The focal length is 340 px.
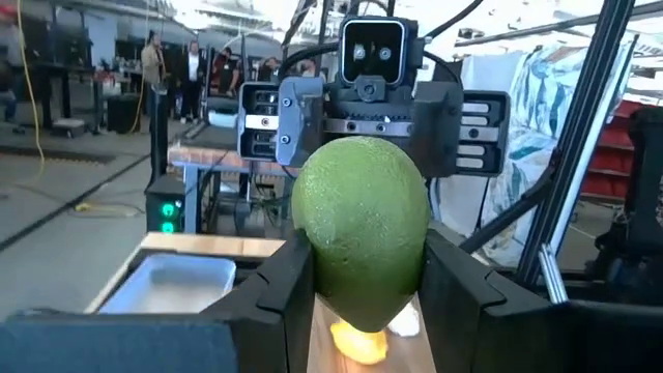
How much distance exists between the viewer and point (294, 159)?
21.1 cm

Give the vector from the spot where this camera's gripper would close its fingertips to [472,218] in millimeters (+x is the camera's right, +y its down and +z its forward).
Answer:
(1358, 262, 3180)

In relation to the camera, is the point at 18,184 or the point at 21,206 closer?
the point at 21,206

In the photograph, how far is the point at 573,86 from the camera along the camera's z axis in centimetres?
220.7

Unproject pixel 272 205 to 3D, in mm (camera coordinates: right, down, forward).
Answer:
(-484, 129, 2683)

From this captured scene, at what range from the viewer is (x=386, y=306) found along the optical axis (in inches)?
3.82

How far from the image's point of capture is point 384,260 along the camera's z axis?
0.298 feet

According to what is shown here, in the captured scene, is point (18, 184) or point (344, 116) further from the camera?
point (18, 184)

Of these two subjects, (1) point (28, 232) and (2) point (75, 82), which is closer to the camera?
(1) point (28, 232)

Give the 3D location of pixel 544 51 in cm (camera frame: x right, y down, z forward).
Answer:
(160.0, -104.9, 252.2)

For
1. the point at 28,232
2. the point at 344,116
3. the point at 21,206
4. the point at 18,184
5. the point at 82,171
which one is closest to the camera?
the point at 344,116

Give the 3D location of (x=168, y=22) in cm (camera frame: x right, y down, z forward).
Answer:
(-232.9, -235.6, 468.7)

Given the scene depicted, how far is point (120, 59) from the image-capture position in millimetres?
4747

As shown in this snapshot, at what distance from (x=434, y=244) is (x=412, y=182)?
19mm

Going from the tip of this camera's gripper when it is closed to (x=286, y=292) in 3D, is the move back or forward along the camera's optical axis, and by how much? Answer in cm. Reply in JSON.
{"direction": "back", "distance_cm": 4.4}

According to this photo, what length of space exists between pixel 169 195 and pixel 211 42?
3.423 m

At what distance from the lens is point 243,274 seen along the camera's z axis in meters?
0.572

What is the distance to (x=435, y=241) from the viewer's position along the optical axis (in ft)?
0.306

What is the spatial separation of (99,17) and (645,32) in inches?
260.32

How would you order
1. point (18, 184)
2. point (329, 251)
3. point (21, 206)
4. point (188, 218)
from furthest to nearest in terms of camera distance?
point (18, 184) → point (21, 206) → point (188, 218) → point (329, 251)

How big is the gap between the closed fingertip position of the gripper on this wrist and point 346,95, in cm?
14.3

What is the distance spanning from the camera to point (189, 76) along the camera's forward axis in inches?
180.21

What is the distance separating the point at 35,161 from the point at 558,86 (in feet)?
16.091

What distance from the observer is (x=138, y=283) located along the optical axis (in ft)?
1.588

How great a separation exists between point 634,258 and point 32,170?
173.75 inches

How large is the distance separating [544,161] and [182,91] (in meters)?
4.391

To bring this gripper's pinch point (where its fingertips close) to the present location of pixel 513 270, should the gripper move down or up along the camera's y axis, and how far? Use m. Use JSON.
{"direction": "down", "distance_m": 0.150}
